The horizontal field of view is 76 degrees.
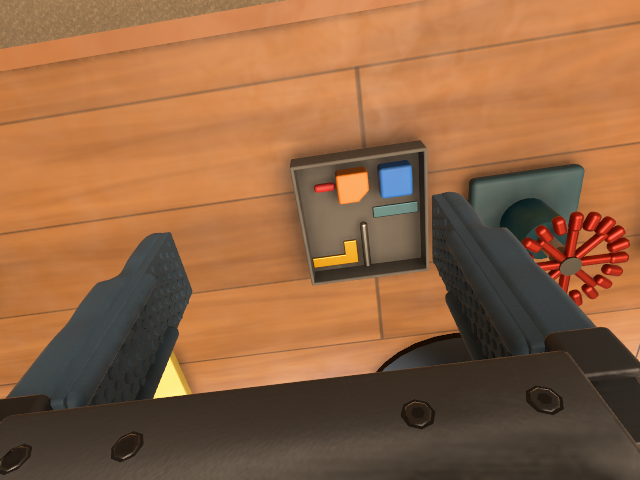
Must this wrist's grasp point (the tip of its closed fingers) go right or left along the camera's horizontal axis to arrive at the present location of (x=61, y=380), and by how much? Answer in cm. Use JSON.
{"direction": "left", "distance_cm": 5.1}

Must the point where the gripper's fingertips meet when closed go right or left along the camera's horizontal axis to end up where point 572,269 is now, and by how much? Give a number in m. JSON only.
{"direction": "right", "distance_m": 0.241}

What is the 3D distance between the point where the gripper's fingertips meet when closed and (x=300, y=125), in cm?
29.7

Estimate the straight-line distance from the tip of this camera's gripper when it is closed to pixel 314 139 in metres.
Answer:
0.298

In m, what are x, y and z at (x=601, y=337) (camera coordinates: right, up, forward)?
(0.052, -0.018, 0.076)

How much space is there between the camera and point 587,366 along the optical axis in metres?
0.071

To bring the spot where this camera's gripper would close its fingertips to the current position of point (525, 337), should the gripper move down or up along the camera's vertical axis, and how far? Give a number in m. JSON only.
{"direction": "down", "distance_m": 0.017}

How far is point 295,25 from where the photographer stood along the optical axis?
378 millimetres

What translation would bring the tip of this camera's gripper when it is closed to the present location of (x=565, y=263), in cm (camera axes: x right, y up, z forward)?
(23.2, -2.0, 22.1)

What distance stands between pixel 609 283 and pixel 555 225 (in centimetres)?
9.3

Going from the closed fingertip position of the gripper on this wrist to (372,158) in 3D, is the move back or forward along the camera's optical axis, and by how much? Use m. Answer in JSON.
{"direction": "forward", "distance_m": 0.255}

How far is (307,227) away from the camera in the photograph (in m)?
0.474

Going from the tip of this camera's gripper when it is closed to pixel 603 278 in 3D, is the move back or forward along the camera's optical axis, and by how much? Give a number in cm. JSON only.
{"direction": "forward", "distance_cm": 23.2}

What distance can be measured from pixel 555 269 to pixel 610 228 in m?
0.057

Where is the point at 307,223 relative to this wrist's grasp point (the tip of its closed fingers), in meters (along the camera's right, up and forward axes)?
(-0.009, 0.021, 0.318)

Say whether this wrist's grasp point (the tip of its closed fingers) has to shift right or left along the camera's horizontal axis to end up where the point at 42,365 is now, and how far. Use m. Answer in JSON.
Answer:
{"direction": "left", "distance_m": 0.058}

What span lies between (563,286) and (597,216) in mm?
76

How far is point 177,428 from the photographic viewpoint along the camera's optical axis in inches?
2.44

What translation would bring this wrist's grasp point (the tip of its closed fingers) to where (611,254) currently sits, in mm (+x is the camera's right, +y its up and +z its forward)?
(276, -11, 222)

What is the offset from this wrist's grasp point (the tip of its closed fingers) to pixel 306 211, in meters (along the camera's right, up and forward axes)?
(-0.010, 0.035, 0.311)
